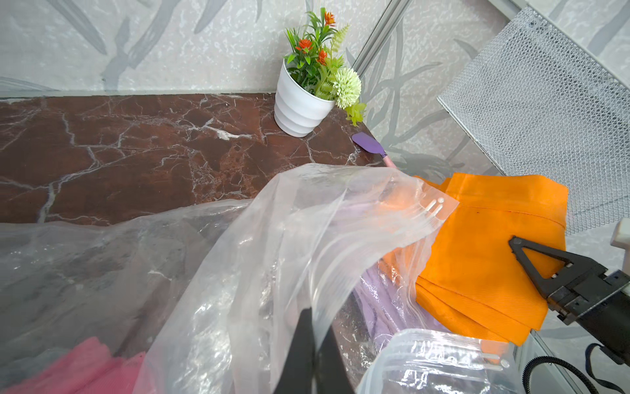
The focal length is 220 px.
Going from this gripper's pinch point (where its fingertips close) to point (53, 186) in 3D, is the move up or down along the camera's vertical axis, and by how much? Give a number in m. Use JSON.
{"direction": "up", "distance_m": 0.060}

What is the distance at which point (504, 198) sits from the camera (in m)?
0.36

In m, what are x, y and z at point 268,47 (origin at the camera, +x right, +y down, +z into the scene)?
(-0.096, -0.299, 0.473)

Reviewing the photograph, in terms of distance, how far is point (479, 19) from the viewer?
1.569 feet

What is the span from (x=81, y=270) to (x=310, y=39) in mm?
441

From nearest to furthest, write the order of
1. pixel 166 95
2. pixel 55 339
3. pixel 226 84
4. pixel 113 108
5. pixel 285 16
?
1. pixel 55 339
2. pixel 113 108
3. pixel 166 95
4. pixel 285 16
5. pixel 226 84

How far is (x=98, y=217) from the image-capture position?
26.2 centimetres

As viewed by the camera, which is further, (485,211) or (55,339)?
(485,211)

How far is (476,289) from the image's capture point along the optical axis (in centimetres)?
31.3

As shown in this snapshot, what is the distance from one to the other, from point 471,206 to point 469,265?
0.327 feet

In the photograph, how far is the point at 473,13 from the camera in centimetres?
48.2

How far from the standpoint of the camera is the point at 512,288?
29.3cm

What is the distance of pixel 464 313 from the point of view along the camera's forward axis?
30.5 centimetres

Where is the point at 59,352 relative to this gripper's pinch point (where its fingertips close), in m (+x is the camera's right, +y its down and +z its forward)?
(-0.232, 0.083, 0.105)

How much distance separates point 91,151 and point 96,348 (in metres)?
0.24

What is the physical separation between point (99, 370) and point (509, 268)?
17.94 inches

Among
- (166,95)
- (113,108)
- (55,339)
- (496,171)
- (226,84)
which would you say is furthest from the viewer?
(496,171)

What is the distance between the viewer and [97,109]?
323 millimetres

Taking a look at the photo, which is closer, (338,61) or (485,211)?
(485,211)

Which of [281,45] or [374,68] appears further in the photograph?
[374,68]

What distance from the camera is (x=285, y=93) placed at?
0.42 metres

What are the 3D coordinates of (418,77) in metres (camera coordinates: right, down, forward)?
(0.282, -0.298, 0.595)

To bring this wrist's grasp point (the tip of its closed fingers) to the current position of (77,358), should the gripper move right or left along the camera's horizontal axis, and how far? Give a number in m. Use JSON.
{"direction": "left", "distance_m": 0.172}

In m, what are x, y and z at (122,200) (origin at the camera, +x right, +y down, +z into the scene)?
(-0.244, 0.006, 0.282)

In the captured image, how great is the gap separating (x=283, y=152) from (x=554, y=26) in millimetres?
529

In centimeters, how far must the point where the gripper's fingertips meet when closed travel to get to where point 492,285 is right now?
33.0

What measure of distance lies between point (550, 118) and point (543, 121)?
0.036 feet
